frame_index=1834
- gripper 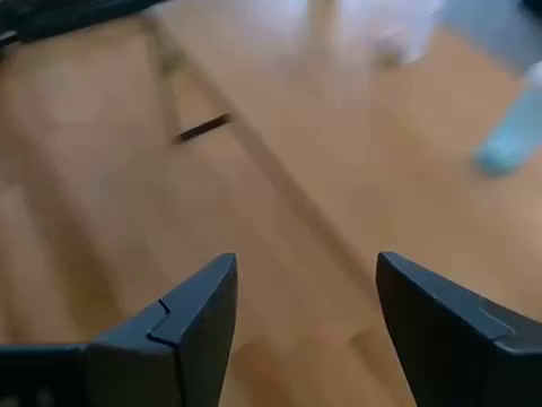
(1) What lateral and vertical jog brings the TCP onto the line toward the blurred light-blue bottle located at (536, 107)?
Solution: Right: 114 mm, then up: 38 mm
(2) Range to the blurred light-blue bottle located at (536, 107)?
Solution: 176 mm
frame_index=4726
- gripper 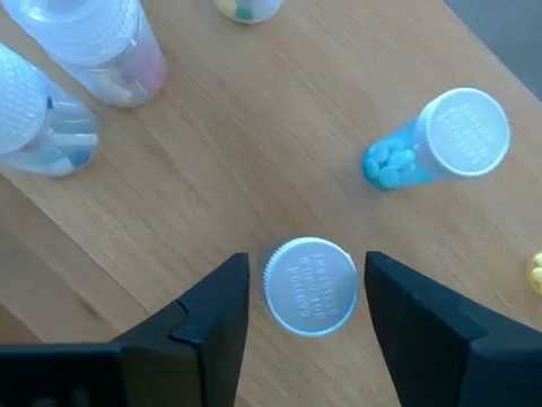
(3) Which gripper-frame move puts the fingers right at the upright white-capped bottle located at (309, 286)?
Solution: Left: 2 mm, then down: 0 mm, then back: 10 mm
